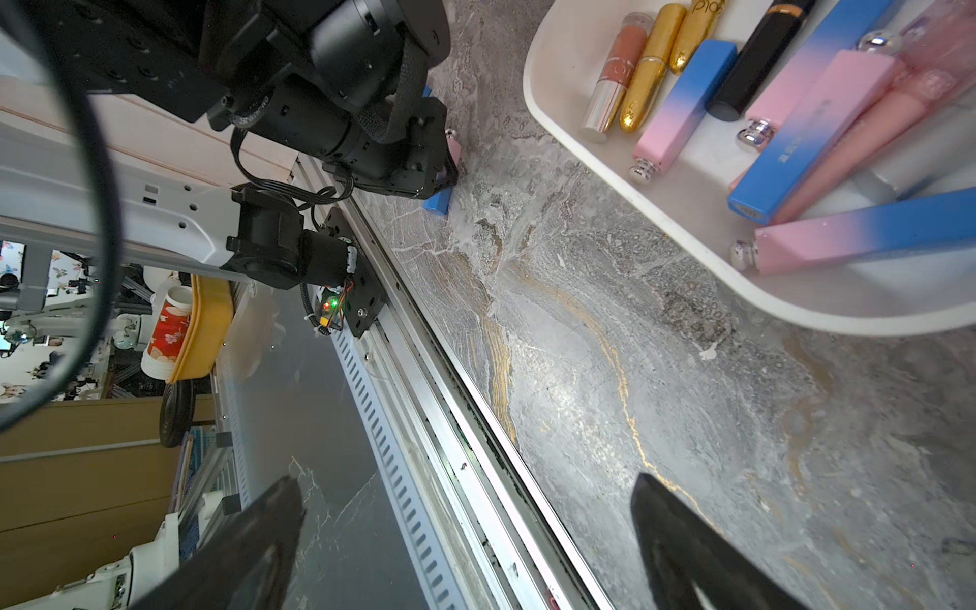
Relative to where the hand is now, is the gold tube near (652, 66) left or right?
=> right
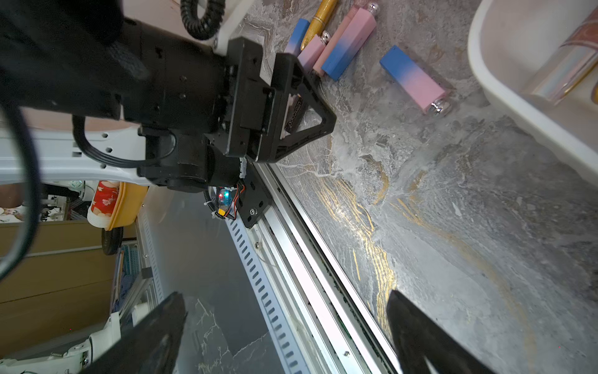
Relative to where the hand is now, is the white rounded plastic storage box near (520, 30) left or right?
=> right
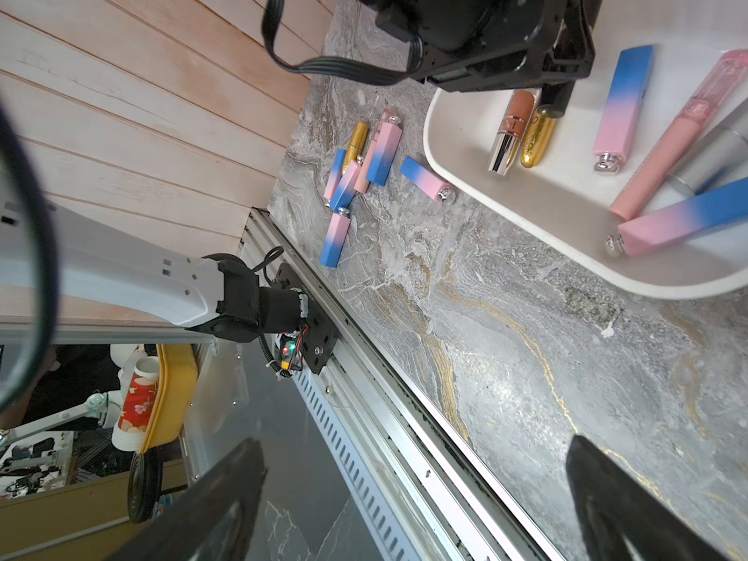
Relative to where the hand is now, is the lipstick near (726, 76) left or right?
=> right
